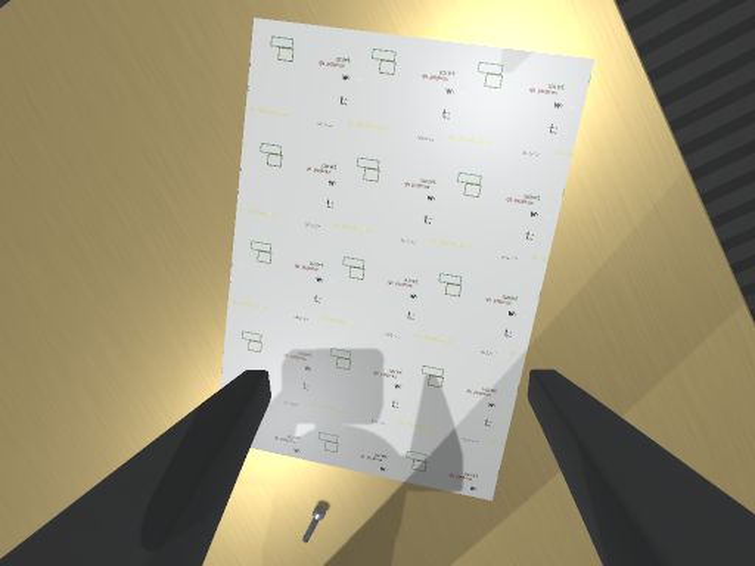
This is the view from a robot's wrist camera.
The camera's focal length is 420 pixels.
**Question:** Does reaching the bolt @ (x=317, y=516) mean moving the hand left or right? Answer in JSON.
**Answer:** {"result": "left"}

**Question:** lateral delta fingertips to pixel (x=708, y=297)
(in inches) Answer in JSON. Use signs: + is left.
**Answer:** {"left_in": -7.7}

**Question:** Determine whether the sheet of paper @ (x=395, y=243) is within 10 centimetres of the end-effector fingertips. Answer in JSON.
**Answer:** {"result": false}

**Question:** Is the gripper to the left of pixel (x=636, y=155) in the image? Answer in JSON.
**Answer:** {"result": true}

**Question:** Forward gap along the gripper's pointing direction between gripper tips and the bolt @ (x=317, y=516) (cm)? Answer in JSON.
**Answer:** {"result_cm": 13.4}

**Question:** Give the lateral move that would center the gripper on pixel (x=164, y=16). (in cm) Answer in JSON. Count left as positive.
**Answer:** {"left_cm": 15.2}

